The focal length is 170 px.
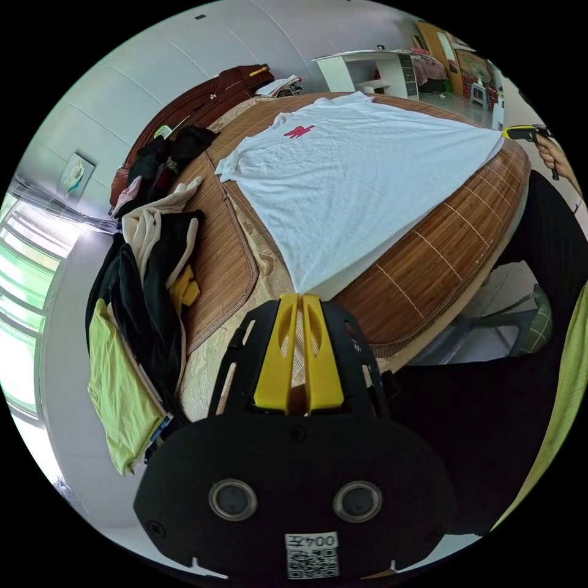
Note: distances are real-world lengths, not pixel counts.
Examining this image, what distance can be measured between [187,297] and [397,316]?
0.379m

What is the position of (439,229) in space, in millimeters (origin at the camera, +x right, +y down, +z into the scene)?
(166, -82, 149)

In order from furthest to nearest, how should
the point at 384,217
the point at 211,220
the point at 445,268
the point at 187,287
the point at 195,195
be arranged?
the point at 195,195, the point at 211,220, the point at 187,287, the point at 384,217, the point at 445,268

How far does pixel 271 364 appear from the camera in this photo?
2.94 inches

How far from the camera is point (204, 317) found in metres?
0.302

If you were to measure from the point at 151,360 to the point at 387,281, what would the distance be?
0.435 meters

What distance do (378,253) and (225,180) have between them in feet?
1.747

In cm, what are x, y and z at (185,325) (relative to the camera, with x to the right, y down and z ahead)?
(-23.7, 5.4, 32.7)

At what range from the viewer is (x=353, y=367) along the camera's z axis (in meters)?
0.073

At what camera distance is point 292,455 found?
40 millimetres

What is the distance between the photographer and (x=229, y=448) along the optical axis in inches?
1.58

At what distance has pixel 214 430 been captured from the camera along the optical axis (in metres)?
0.044

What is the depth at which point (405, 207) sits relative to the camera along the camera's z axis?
17.2 centimetres

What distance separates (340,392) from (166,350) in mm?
360

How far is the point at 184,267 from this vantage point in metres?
0.360

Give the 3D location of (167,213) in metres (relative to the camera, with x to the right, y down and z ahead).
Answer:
(-0.428, -0.289, 0.439)

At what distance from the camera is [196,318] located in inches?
12.40

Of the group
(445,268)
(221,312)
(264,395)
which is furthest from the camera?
(221,312)

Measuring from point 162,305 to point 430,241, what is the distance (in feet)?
1.459

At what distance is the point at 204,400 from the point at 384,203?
1.219 ft

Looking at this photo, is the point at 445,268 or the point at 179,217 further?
the point at 179,217

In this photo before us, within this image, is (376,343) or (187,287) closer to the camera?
(376,343)

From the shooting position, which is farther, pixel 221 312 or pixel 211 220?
pixel 211 220
